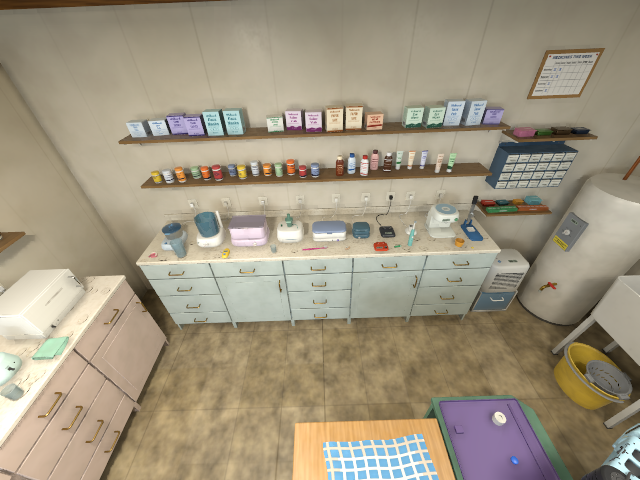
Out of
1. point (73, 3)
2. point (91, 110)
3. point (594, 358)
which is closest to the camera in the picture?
point (73, 3)

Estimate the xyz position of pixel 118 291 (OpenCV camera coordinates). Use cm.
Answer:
(-130.2, 33.3, 173.2)

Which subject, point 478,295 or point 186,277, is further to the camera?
point 478,295

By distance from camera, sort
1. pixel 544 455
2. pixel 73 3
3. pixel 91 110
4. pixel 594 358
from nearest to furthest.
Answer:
1. pixel 544 455
2. pixel 73 3
3. pixel 91 110
4. pixel 594 358

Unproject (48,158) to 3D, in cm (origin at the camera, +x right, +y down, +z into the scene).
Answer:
(-185.1, -55.6, 182.8)

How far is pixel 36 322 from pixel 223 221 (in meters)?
1.22

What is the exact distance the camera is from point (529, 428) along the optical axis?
3.573 feet

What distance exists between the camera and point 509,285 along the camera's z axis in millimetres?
2245

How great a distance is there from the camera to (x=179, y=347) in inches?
90.10

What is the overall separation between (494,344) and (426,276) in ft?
2.94

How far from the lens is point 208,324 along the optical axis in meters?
2.46

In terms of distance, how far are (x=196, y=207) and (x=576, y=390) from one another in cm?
306.9

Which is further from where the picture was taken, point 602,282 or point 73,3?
point 602,282

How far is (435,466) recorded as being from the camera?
1.01 metres

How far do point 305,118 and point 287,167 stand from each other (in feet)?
1.22

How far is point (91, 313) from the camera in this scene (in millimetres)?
1538

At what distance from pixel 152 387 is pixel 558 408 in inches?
114.97

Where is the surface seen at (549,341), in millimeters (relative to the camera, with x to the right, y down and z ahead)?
(1904, 842, 2225)

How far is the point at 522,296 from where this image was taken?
248.3 centimetres

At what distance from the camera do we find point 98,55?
1.55 m

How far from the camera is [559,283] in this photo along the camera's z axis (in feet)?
7.01

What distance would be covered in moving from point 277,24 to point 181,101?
75.4 centimetres
